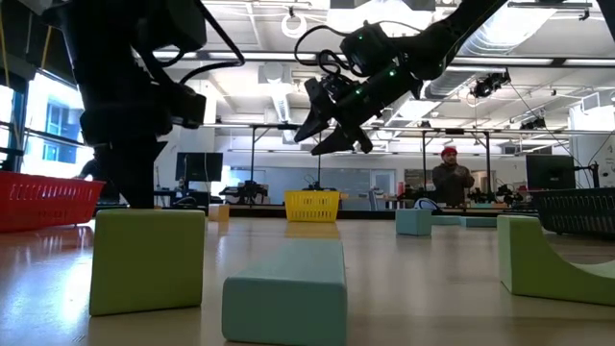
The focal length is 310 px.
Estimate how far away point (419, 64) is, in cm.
47.6
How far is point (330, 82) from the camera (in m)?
0.542
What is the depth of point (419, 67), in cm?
48.0
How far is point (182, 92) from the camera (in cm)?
32.2
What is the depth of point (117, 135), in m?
0.233
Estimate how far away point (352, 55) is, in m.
0.534
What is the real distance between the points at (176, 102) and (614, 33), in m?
0.567
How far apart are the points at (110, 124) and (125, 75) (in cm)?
8.8
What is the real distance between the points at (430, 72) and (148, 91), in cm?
40.2
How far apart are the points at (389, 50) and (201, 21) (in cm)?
32.3
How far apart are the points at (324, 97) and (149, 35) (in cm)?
25.5
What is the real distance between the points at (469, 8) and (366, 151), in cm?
27.2
